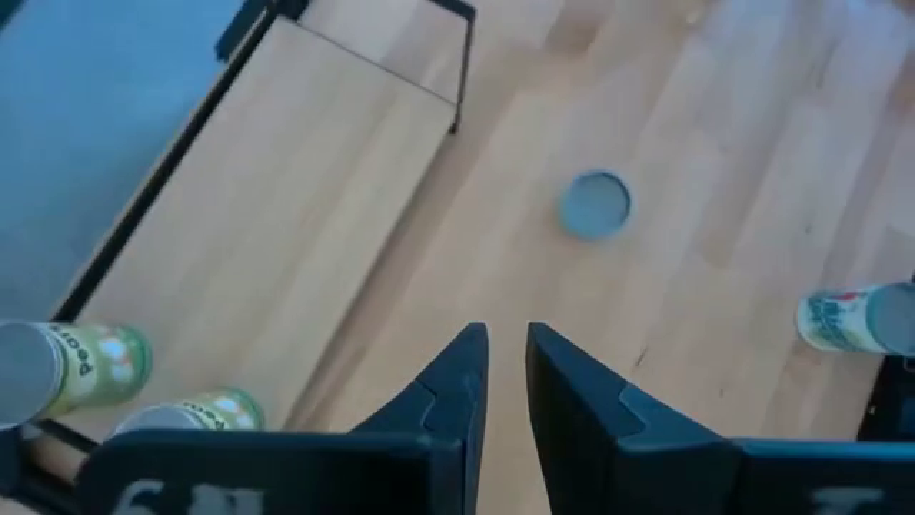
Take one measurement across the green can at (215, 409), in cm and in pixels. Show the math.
Physical size ≈ 9.6 cm
Opposite edges: (135, 412), (260, 408)
Size in the image = √((260 − 135)² + (412 − 408)²) = 125 px
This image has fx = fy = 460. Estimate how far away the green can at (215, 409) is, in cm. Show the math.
Distance from the camera = focal length × physical size ÷ size in the image = 460 × 9.6 ÷ 125 = 35.3 cm
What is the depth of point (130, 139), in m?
1.306
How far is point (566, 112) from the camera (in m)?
0.498
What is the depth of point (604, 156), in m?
0.493
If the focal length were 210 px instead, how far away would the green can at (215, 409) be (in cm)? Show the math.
Distance from the camera = focal length × physical size ÷ size in the image = 210 × 9.6 ÷ 125 = 16.1 cm
